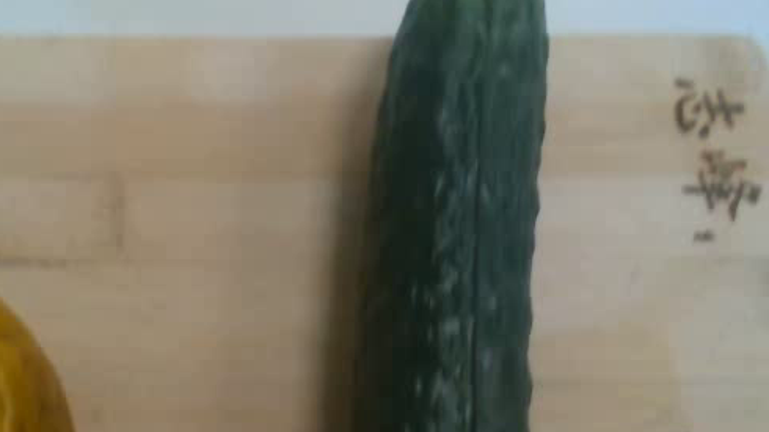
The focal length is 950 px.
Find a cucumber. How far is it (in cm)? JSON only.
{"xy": [443, 380], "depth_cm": 19.5}
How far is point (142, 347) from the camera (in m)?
0.238
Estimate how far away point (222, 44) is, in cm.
27.2
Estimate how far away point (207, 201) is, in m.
0.254
